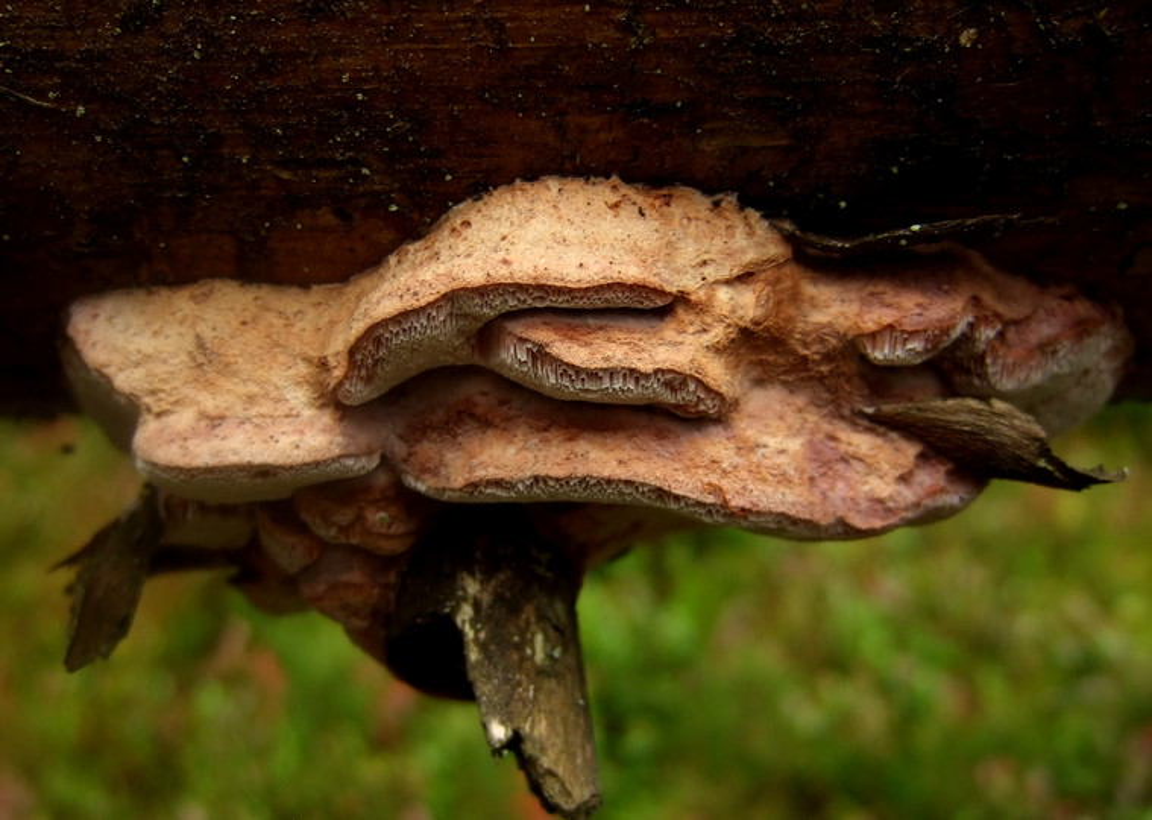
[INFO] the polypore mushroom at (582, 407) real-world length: 10.8 centimetres
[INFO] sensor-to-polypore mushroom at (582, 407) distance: 17.7 centimetres
